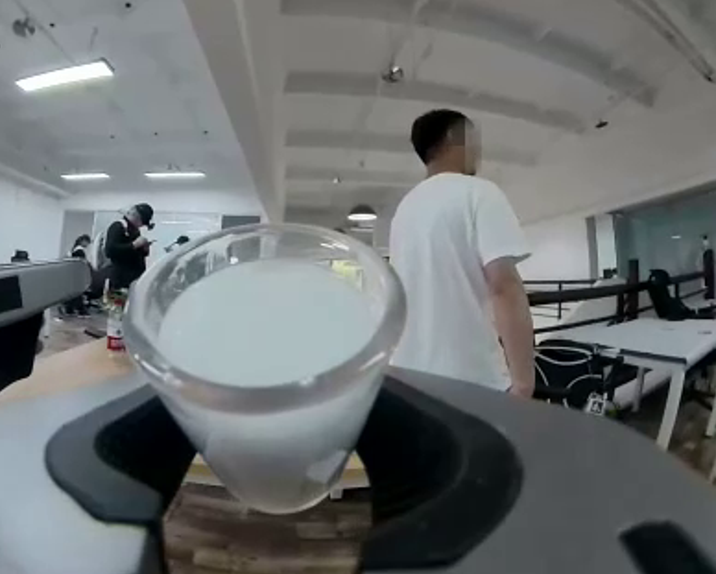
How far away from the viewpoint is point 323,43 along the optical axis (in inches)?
96.89

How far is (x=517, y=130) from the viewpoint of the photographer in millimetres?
4493

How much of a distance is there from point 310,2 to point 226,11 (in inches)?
73.24

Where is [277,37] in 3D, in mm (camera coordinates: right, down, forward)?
(-700, -2627, 2152)

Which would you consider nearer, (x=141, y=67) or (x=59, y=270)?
(x=59, y=270)

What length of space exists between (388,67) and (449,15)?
962 millimetres

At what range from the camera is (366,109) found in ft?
12.650

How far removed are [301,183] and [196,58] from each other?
156.27 inches

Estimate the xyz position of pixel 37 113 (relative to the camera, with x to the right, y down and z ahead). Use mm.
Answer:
(-5224, -2744, 2071)

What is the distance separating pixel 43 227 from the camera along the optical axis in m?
3.598

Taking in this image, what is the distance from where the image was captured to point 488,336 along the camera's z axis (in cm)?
82.1

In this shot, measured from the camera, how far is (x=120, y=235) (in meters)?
1.969

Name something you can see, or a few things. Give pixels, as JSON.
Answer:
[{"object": "small glass cup", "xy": [266, 349]}]

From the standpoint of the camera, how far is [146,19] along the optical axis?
57.41 inches

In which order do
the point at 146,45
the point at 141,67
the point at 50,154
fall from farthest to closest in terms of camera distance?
the point at 50,154 → the point at 141,67 → the point at 146,45

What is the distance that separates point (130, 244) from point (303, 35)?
9.666 feet

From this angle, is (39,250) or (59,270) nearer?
(59,270)

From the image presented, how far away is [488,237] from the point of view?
767 mm
